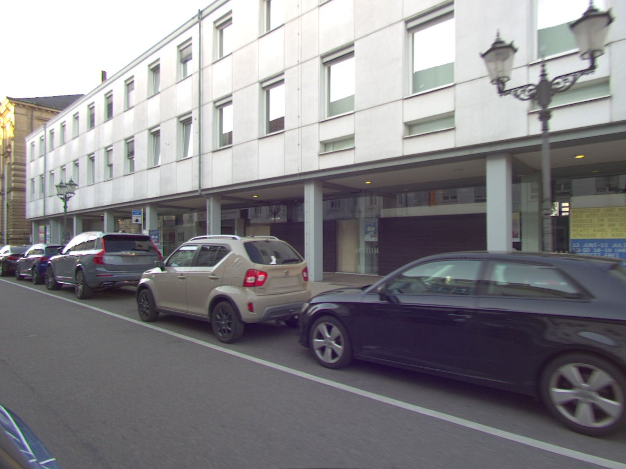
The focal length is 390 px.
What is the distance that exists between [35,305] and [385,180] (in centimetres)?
1045

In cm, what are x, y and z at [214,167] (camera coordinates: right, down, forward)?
(-428, -282, 1708)

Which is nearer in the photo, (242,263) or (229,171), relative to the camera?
(242,263)

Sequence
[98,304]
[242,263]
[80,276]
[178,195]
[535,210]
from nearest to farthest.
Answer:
[242,263], [98,304], [80,276], [535,210], [178,195]

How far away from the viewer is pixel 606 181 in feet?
43.1

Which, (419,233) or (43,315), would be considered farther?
(419,233)

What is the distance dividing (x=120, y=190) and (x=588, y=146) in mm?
23620

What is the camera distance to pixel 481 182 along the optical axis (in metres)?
13.5

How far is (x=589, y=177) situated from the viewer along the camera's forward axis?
40.7 feet

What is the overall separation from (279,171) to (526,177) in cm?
807

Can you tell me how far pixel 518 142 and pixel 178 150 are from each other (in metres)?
15.7

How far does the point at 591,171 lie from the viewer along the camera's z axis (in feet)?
37.5

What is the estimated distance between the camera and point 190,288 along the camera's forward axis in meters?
6.27

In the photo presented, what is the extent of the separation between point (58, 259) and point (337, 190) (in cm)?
934

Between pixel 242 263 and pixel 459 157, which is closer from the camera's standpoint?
pixel 242 263

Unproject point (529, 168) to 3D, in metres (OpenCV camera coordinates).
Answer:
(6.01, -1.78, 10.64)

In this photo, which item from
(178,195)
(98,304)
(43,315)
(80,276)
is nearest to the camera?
(43,315)

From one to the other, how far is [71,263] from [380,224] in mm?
11108

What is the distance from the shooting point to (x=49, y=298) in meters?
10.8

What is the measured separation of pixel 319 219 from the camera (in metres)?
13.7

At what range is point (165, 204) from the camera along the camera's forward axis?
72.0 ft

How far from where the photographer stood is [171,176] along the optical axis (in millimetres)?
19681

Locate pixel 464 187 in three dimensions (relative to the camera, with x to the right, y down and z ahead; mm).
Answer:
(5730, -1715, 14584)
